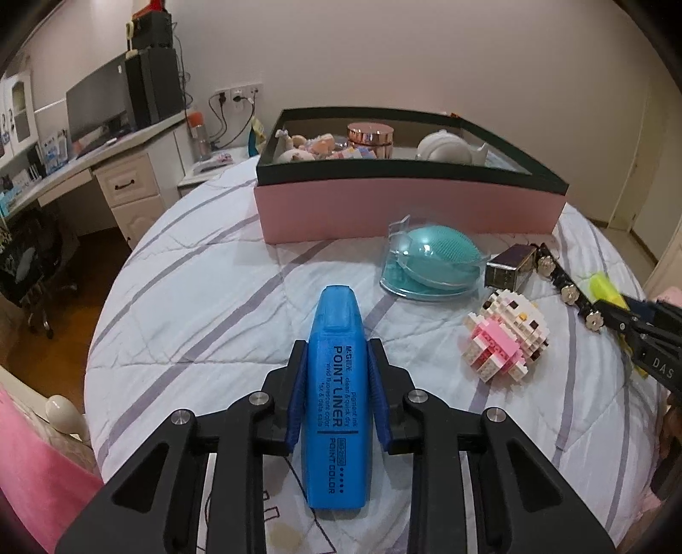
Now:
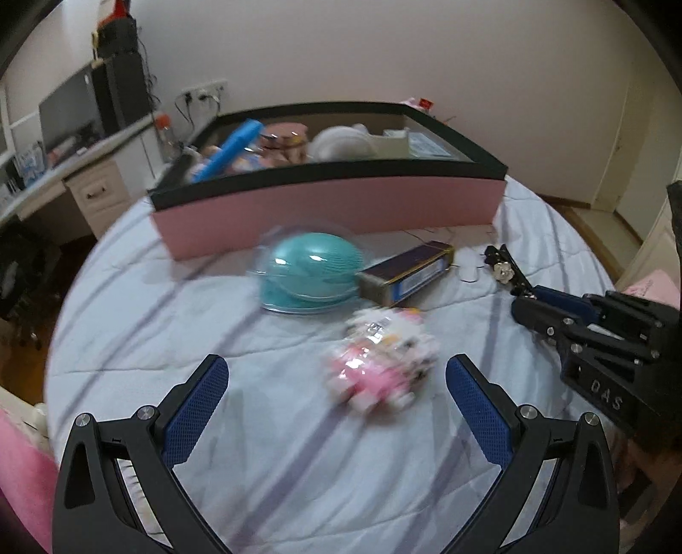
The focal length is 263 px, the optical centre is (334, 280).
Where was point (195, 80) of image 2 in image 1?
[230, 81]
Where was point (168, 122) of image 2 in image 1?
[201, 120]
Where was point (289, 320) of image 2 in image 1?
[422, 307]
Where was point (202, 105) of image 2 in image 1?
[236, 106]
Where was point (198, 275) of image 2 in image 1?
[306, 259]
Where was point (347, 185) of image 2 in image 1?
[458, 186]
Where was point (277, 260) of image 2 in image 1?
[420, 246]
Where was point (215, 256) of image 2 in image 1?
[321, 242]
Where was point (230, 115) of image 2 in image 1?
[296, 110]
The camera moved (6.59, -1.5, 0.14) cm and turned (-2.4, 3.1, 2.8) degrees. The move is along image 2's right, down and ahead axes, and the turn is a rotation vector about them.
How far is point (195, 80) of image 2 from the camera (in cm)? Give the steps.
Same point in image 1: (230, 81)
Lens distortion: too large to triangulate
Depth ≈ 85.8 cm
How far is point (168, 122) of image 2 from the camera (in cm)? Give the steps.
Same point in image 1: (201, 120)
Lens distortion: too large to triangulate
Depth ≈ 90.3 cm
